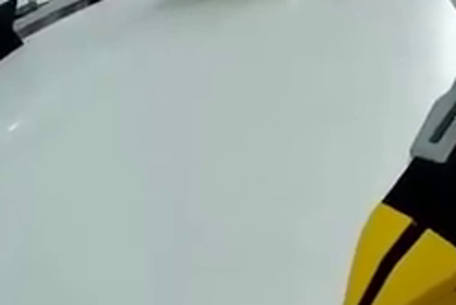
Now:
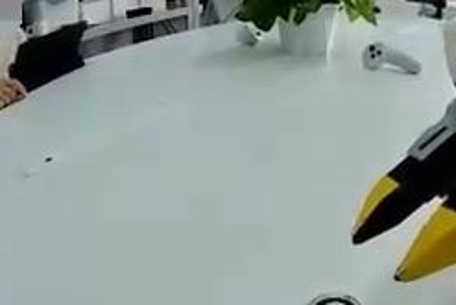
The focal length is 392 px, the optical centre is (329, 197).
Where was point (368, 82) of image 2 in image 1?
[340, 6]
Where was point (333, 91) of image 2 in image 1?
[297, 19]
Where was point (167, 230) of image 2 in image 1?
[75, 240]
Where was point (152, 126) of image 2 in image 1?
[77, 96]
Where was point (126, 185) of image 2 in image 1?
[36, 181]
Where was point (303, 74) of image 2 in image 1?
[264, 8]
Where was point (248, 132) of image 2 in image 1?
[190, 81]
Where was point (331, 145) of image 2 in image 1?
[298, 81]
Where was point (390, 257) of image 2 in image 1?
hidden
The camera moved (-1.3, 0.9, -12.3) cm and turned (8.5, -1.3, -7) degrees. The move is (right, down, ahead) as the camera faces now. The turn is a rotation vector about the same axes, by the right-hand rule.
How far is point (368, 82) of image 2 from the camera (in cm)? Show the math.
In image 1: (340, 6)
Lens distortion: too large to triangulate
Depth by eye ~ 72.1 cm
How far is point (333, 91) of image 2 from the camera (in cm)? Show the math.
In image 1: (297, 19)
Lens distortion: too large to triangulate
Depth by eye ~ 66.5 cm
